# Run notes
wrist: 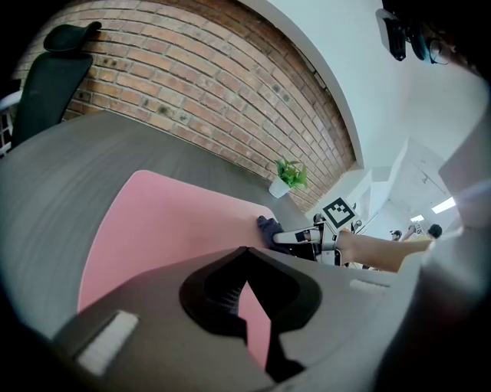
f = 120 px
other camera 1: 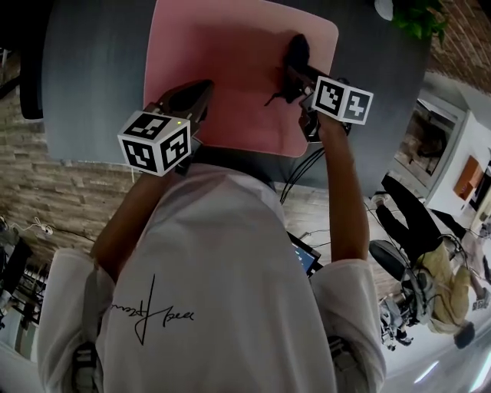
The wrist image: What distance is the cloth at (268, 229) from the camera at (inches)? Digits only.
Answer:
11.2
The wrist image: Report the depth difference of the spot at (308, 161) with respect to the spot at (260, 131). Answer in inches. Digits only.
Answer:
8.7
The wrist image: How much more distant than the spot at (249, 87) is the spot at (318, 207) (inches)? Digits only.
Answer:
31.0
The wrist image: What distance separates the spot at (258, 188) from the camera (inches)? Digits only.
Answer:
22.3
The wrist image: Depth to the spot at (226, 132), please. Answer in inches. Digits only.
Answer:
20.4
